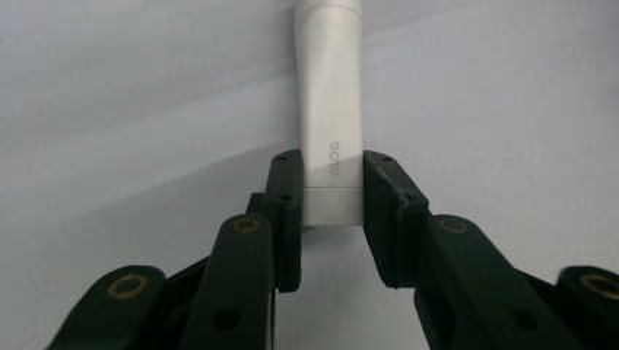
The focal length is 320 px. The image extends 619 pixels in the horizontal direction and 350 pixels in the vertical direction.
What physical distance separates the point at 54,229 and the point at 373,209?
0.310 feet

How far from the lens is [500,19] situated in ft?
0.52

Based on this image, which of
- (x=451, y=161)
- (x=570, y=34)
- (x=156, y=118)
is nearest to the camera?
(x=156, y=118)

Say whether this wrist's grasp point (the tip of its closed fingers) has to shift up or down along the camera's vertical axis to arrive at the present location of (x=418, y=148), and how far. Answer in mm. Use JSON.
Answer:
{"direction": "up", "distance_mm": 19}

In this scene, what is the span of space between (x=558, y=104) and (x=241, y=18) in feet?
0.53

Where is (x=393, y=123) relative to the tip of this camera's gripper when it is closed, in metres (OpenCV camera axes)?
(0.025, -0.029, 0.018)

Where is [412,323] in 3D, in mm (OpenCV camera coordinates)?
(40, 57, 122)

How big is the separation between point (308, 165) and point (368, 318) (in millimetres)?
64

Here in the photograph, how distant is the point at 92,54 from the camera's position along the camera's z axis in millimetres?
103

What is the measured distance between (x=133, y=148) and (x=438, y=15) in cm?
14.1

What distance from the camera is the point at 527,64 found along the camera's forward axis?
0.521ft

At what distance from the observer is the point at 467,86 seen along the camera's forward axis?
0.477 ft

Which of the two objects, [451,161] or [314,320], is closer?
[314,320]

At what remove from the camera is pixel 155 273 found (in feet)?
0.20

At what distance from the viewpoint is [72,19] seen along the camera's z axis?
10.2 cm

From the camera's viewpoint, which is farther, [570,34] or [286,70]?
[570,34]

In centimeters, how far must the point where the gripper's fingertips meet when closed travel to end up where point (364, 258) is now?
2.8

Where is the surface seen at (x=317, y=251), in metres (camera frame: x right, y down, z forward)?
(0.003, 0.028, 0.116)

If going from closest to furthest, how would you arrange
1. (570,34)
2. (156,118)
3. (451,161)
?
(156,118) < (451,161) < (570,34)

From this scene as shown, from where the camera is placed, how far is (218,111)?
112 mm

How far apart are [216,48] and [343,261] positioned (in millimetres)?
91

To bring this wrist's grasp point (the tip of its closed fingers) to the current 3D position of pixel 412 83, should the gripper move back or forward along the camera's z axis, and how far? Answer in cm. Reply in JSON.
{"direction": "forward", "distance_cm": 2.3}

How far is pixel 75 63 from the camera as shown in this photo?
0.331ft

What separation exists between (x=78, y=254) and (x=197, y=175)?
0.04 m

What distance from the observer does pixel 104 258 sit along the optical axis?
96 mm

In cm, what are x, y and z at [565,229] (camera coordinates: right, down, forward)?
(12.3, 2.6, 15.1)

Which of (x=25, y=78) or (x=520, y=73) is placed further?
(x=520, y=73)
